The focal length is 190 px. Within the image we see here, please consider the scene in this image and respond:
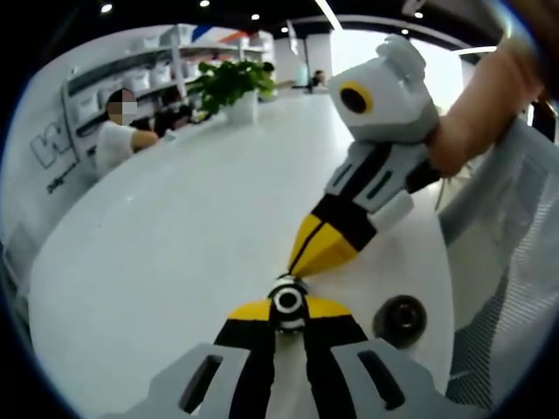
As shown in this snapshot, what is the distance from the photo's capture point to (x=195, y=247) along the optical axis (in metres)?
0.195

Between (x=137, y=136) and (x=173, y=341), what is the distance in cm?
101.8

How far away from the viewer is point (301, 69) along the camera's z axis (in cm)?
152.8

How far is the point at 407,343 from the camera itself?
83 mm

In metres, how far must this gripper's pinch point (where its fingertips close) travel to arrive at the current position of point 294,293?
0.011

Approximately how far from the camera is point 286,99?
1.257 meters

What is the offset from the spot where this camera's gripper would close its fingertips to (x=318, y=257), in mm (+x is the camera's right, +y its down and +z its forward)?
(18, -30, 4)

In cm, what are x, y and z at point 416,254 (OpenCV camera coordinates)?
(13.5, 4.2, 15.4)

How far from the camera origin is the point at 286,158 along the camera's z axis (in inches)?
13.59

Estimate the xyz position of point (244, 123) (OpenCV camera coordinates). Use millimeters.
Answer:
(-159, -358, 658)

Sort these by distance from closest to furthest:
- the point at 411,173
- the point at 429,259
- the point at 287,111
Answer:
the point at 411,173, the point at 429,259, the point at 287,111

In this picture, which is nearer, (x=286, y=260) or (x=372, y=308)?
(x=372, y=308)

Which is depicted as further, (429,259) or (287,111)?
(287,111)

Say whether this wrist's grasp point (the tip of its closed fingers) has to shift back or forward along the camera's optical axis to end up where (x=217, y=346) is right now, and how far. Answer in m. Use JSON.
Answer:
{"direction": "back", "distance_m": 0.062}

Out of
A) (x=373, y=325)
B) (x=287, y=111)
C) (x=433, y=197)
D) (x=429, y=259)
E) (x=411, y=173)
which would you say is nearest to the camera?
(x=411, y=173)

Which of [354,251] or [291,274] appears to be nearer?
[354,251]

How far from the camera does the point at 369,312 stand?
0.122 m

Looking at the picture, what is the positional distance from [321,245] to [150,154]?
2.723 feet

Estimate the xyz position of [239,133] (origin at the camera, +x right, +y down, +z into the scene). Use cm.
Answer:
(-14.8, -26.4, 55.0)

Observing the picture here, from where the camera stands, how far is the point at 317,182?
0.881 feet

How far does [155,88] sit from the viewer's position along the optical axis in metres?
1.303

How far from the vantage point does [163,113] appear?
1356mm

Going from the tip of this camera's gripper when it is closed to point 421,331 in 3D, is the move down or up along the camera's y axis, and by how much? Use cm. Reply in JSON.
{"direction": "down", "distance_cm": 2.4}

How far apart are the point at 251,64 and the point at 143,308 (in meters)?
0.781

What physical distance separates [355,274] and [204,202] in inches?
8.95

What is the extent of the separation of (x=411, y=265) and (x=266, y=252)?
0.482ft

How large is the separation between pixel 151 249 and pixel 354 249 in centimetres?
24.0
